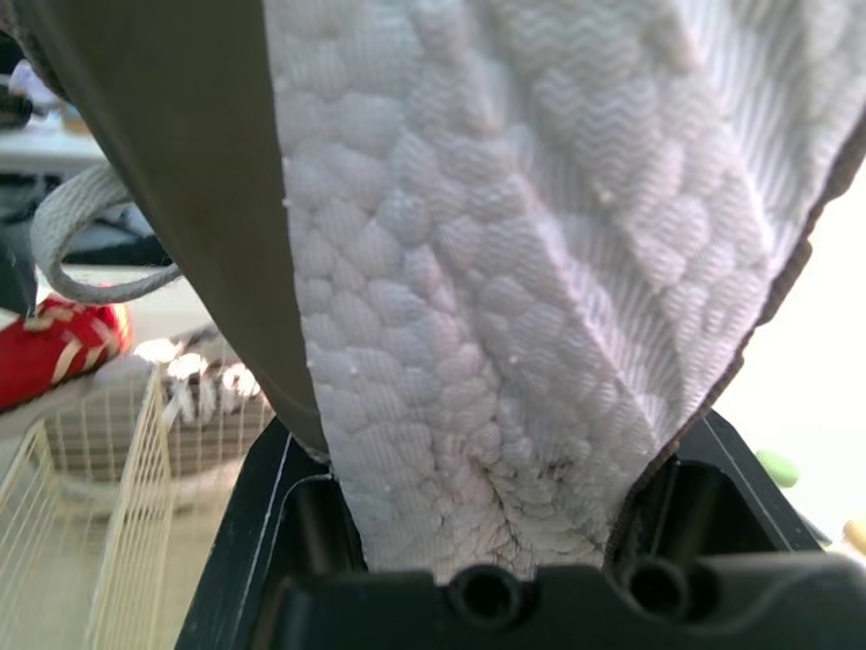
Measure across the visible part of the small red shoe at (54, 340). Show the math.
True span ≈ 6.7 cm
Edges: (38, 306), (71, 376)
Apparent span = √((71 - 38)² + (376 - 306)²) = 77 px
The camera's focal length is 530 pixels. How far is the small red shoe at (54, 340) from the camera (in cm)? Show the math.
Distance = focal length × true span / apparent span = 530 × 6.7 / 77 = 46.1 cm
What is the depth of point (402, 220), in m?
0.062
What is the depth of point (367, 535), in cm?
6.9
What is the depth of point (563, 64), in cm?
5.3
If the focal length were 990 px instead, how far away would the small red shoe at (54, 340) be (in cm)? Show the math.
Distance = focal length × true span / apparent span = 990 × 6.7 / 77 = 86.1 cm
